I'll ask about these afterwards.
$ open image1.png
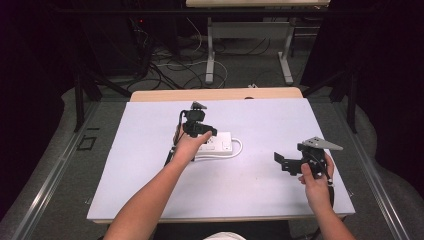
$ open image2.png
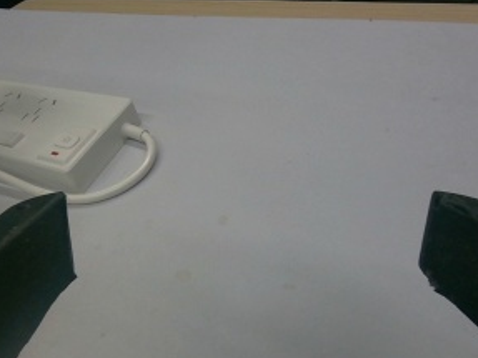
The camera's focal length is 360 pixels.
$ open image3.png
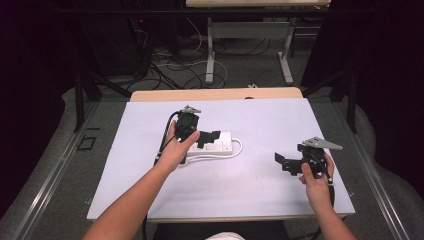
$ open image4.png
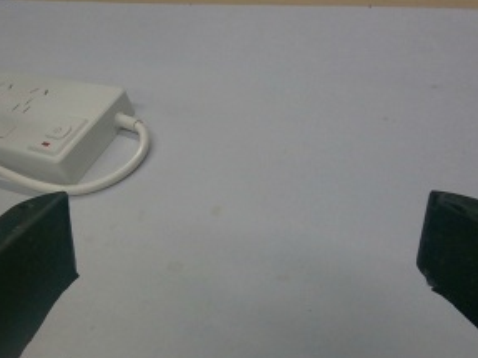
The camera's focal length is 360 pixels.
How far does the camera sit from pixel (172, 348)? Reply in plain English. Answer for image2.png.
Pixel (172, 348) has a depth from the camera of 172 millimeters.
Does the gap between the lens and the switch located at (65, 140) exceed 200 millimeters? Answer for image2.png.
Yes
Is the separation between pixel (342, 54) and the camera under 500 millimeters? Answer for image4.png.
Yes
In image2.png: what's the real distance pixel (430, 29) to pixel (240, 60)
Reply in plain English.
The 3D distance between pixel (430, 29) and pixel (240, 60) comes to 183 millimeters.
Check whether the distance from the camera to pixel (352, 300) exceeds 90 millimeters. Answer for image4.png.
Yes
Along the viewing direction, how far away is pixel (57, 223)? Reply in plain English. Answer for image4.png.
Pixel (57, 223) sits 76 millimeters from the camera.
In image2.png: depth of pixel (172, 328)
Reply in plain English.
The range from the camera to pixel (172, 328) is 179 millimeters.
